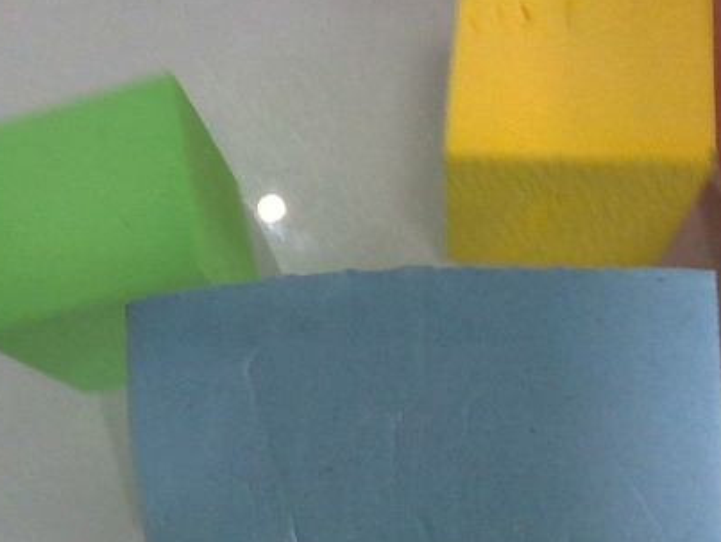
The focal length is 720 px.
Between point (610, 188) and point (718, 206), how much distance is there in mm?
66

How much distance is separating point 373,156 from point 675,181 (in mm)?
106

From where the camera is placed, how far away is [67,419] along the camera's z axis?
0.742ft

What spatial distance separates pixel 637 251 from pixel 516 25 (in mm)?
71

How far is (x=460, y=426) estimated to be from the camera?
0.064 m

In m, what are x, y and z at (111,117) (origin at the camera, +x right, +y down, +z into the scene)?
(-0.065, -0.040, 0.185)

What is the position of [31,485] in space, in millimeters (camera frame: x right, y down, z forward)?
(-107, 69, 219)

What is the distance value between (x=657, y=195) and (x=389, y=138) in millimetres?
100

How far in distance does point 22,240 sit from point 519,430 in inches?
5.92

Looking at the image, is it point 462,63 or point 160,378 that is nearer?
point 160,378

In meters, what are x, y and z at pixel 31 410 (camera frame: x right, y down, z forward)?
(-0.110, 0.047, 0.229)

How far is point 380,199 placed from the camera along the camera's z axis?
0.792 feet

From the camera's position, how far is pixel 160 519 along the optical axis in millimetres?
67

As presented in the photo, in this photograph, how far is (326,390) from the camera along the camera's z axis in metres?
0.066

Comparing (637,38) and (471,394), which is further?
(637,38)

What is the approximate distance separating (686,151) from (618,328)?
112 mm

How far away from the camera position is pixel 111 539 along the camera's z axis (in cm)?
20.9

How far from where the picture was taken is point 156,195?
0.573ft

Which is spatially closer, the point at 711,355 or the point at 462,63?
the point at 711,355

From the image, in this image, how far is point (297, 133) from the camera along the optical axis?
25.6 centimetres

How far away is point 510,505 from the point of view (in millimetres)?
63
